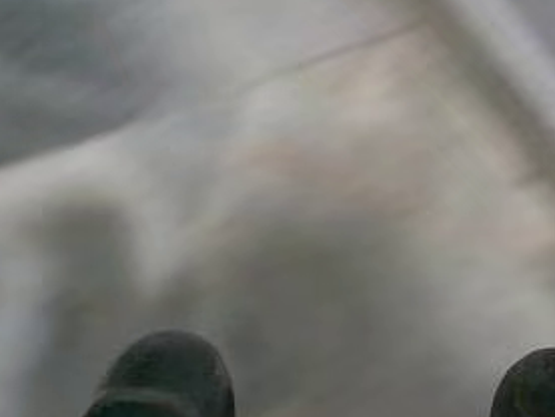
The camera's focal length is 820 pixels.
In terms of depth, which comes first from the camera: the spot at pixel (323, 181) or the spot at pixel (519, 5)? the spot at pixel (519, 5)
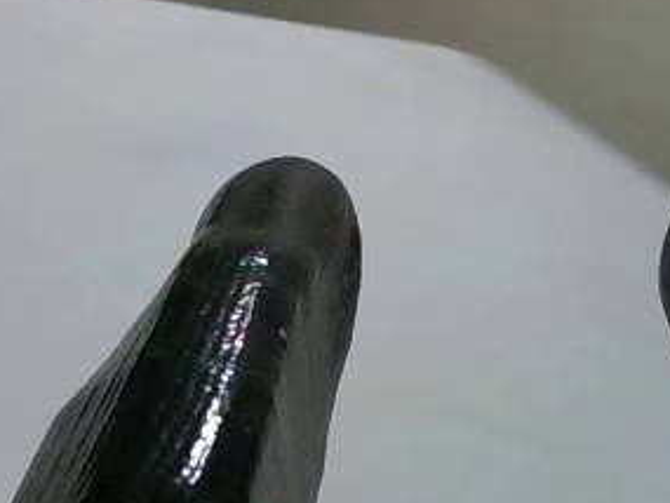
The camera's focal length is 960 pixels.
In terms of depth, which comes first from the camera: the spot at pixel (654, 92) or the spot at pixel (346, 318)? the spot at pixel (346, 318)
